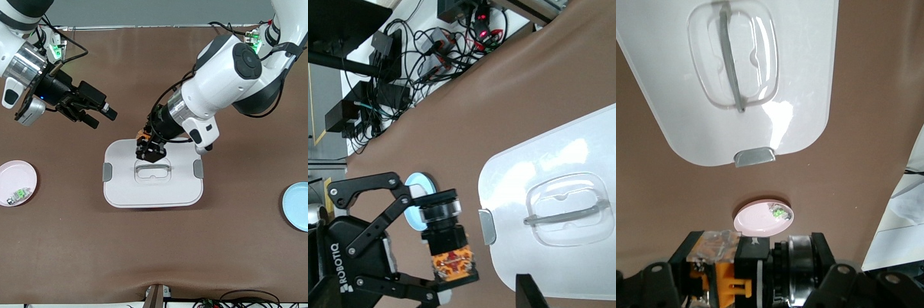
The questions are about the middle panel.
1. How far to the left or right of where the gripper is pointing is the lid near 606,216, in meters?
Best guess: 0.217 meters to the right.
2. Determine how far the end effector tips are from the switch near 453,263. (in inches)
Around 3.2 inches to the switch near 453,263.
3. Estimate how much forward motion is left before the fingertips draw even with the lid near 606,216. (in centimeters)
Looks like 21.2 centimeters.
